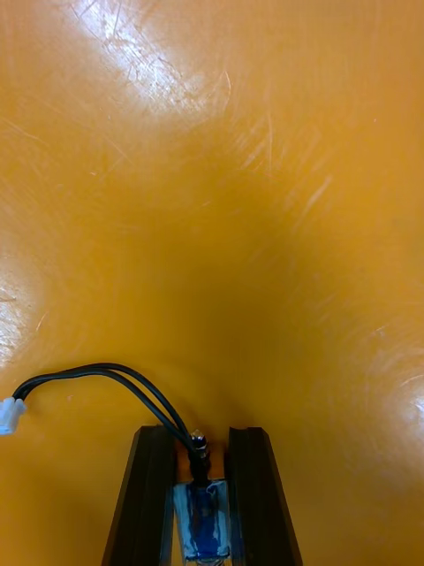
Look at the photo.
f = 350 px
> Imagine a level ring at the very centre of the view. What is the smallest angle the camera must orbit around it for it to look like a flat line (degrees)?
About 75°.
